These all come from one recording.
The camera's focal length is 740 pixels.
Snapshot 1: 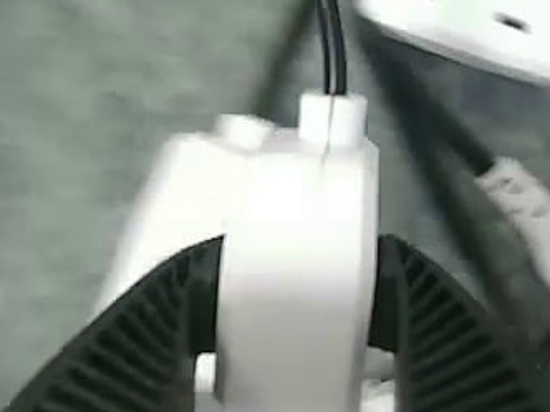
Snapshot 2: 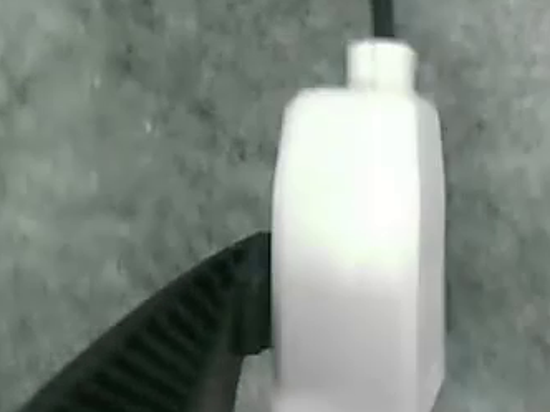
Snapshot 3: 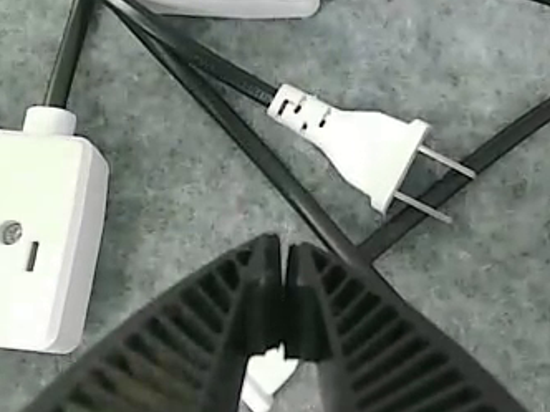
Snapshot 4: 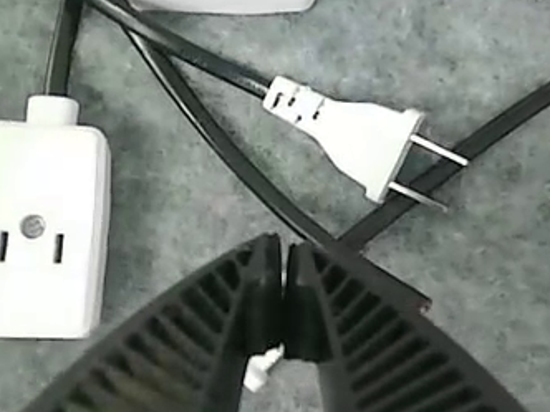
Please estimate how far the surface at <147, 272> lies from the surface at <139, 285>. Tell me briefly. Just about 4 mm.
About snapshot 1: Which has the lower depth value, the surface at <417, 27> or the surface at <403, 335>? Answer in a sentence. The closer one is the surface at <403, 335>.
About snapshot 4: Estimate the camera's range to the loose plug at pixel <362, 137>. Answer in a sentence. I'd estimate 180 mm.
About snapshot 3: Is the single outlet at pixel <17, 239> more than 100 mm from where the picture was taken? Yep
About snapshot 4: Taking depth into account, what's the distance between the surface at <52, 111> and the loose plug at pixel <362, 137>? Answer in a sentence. It's about 77 mm.
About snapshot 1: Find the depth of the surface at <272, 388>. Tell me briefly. Around 120 mm.
